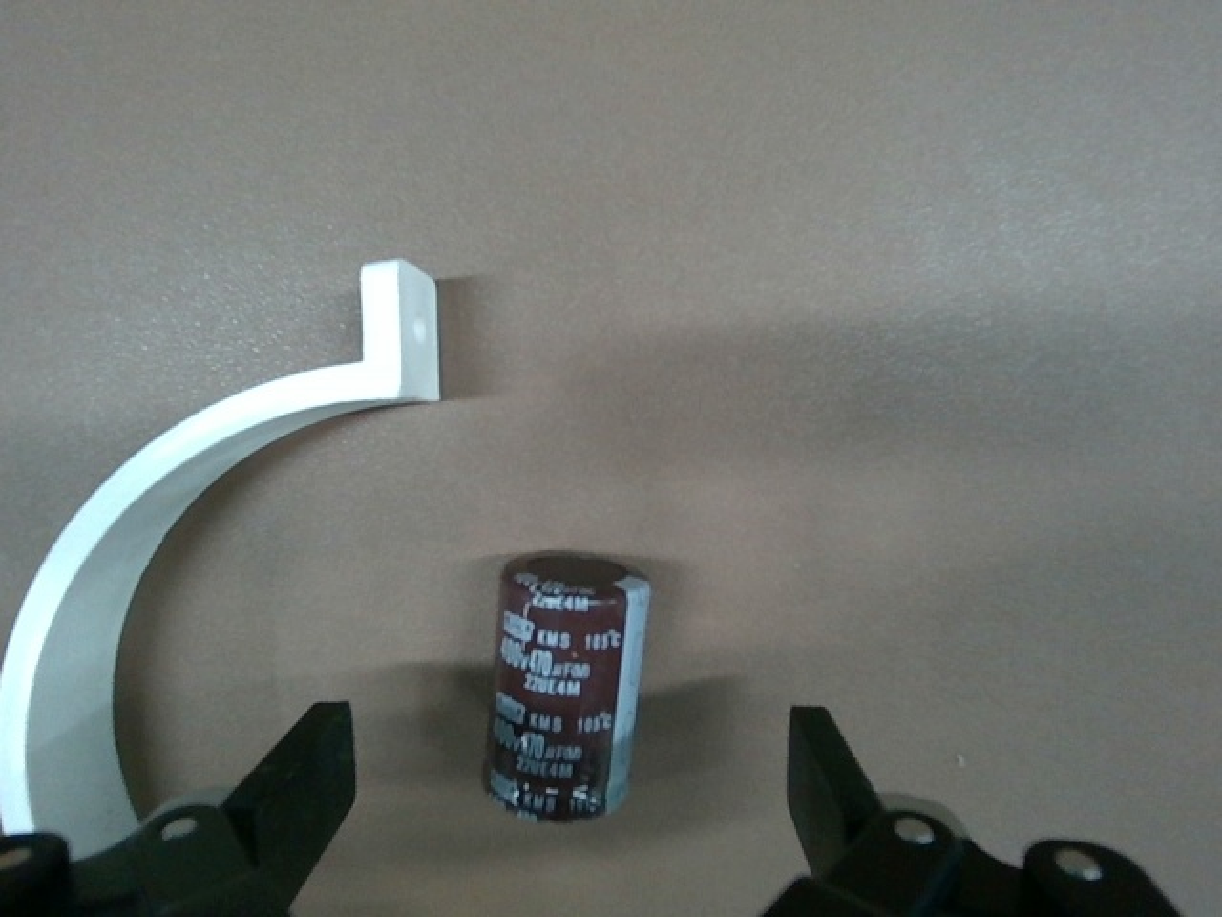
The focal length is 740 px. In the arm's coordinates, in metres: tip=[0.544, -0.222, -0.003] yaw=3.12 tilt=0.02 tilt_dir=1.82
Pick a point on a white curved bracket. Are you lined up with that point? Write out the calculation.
White curved bracket: at (172, 476)
Going straight down, the gripper lands at: (570, 746)
Error right in the picture ≈ -0.071 m
Error up in the picture ≈ 0.063 m
Picture right, in the arm's axes = (cos(yaw), sin(yaw)) = (cos(3.12), sin(3.12)) = (-1.000, 0.022)
Picture up, in the arm's axes = (-sin(yaw), cos(yaw)) = (-0.022, -1.000)
Move = error right × picture right + error up × picture up = -0.071 × (-1.000, 0.022) + 0.063 × (-0.022, -1.000) = (0.070, -0.065) m
Target = tip + move = (0.544, -0.222) + (0.070, -0.065) = (0.614, -0.287) m
Distance to move = √(0.070² + (-0.065)²) = 0.096 m
Lined up (within 0.02 m)? 0.096 ≥ 0.02, so no
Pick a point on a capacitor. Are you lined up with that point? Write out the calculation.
Capacitor: at (566, 688)
Going straight down, the gripper lands at: (570, 746)
Error right in the picture ≈ 0.001 m
Error up in the picture ≈ 0.024 m
Picture right, in the arm's axes = (cos(yaw), sin(yaw)) = (cos(3.12), sin(3.12)) = (-1.000, 0.022)
Picture up, in the arm's axes = (-sin(yaw), cos(yaw)) = (-0.022, -1.000)
Move = error right × picture right + error up × picture up = 0.001 × (-1.000, 0.022) + 0.024 × (-0.022, -1.000) = (-0.002, -0.024) m
Target = tip + move = (0.544, -0.222) + (-0.002, -0.024) = (0.542, -0.246) m
Distance to move = √((-0.002)² + (-0.024)²) = 0.024 m
Lined up (within 0.02 m)? 0.024 ≥ 0.02, so no
